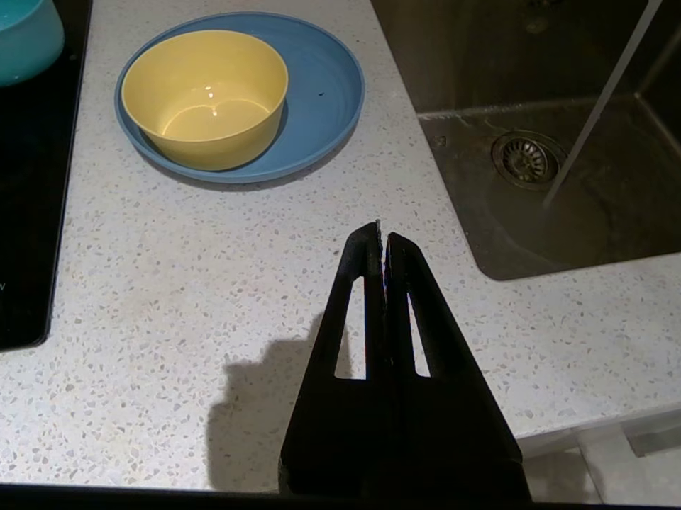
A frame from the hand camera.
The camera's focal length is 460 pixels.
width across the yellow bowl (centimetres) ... 12
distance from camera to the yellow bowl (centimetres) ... 37
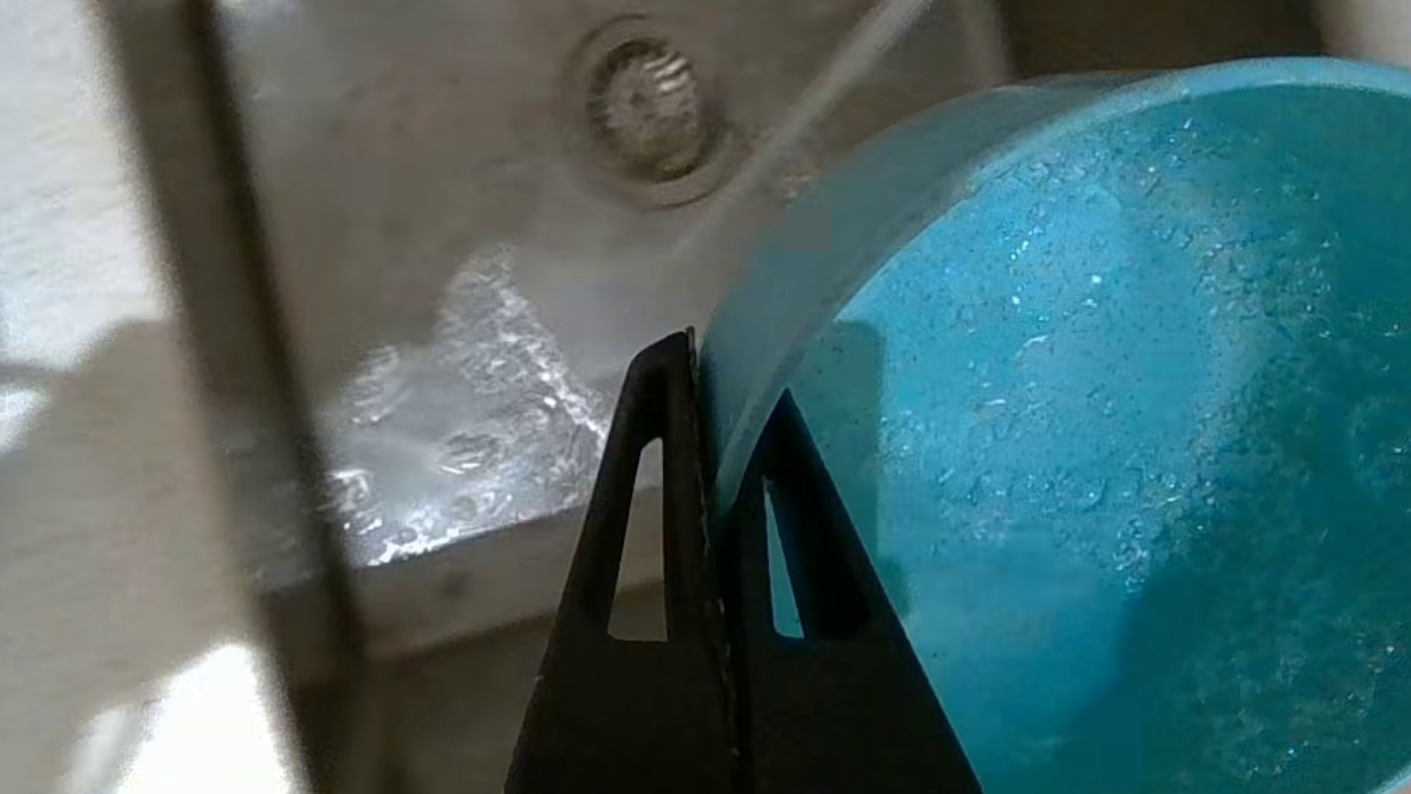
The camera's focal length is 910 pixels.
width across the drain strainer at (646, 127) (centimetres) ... 11
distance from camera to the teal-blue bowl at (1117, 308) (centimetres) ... 14
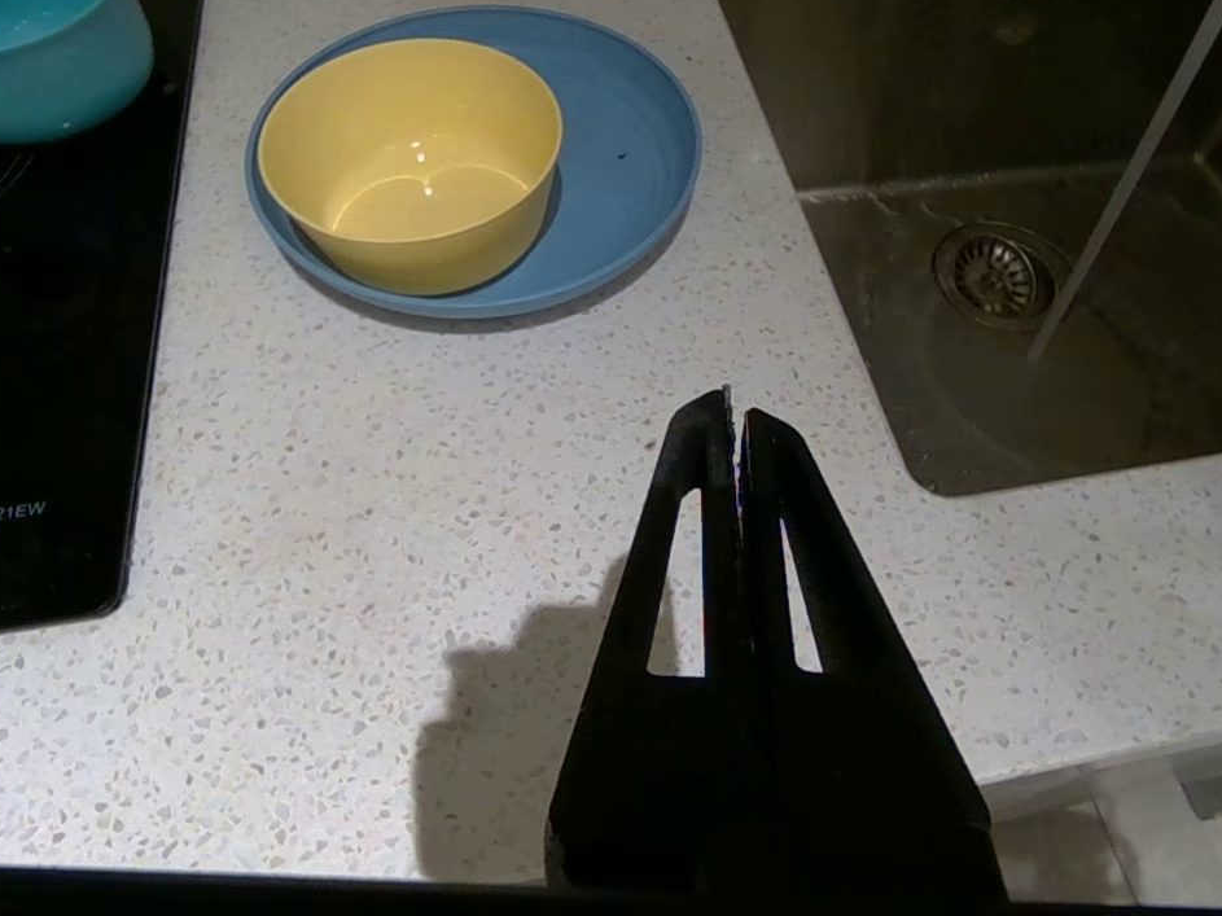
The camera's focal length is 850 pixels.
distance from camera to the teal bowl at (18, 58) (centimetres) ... 34
